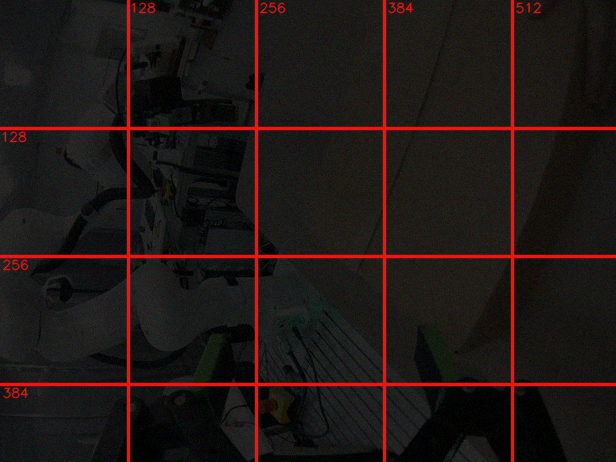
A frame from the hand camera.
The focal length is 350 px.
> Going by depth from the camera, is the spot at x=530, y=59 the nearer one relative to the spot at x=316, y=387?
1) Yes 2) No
1
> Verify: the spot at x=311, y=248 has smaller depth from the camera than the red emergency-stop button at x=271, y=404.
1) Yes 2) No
1
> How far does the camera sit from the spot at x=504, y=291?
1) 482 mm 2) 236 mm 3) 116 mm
2
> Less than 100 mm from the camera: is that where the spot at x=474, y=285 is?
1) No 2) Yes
1
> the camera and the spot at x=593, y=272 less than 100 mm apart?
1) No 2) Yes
1
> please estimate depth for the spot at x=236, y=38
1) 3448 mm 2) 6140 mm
1
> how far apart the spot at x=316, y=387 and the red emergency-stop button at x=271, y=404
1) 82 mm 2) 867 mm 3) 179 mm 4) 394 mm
3
